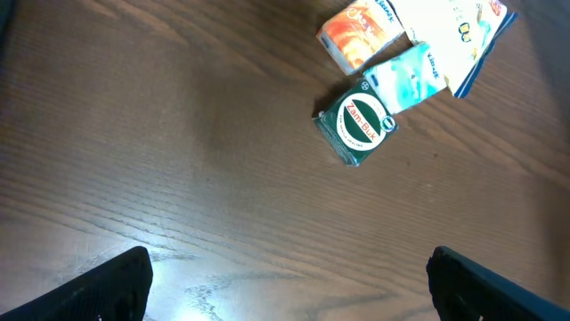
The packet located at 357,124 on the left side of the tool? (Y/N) N
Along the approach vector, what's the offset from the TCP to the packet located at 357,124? 7.6 inches
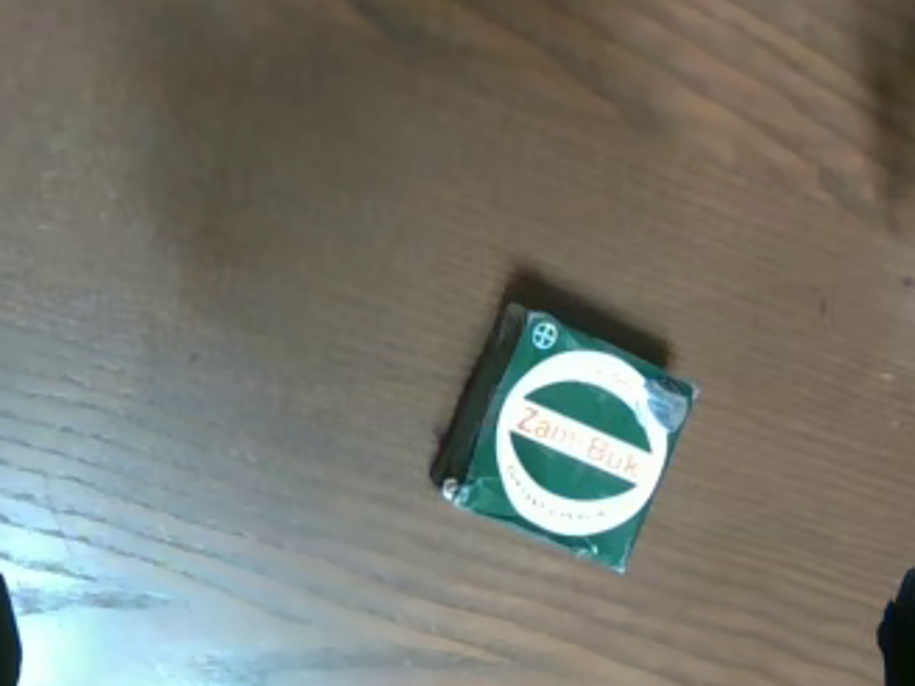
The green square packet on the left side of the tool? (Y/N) N
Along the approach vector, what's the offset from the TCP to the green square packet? 6.2 inches
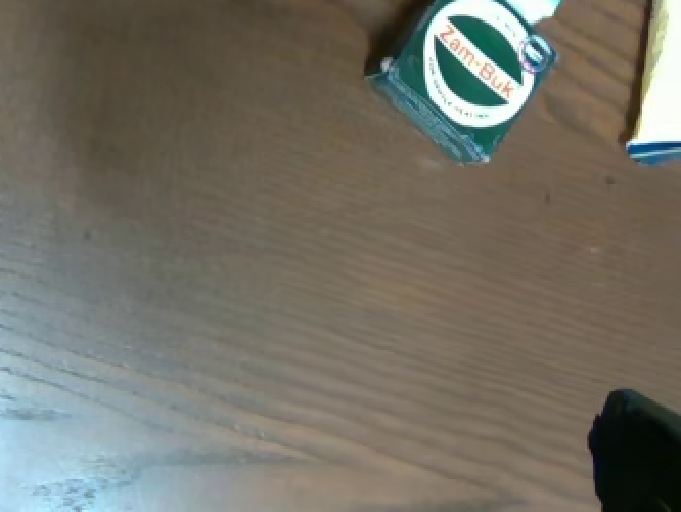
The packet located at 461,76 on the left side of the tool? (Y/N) N
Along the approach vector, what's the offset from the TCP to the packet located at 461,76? 8.2 inches
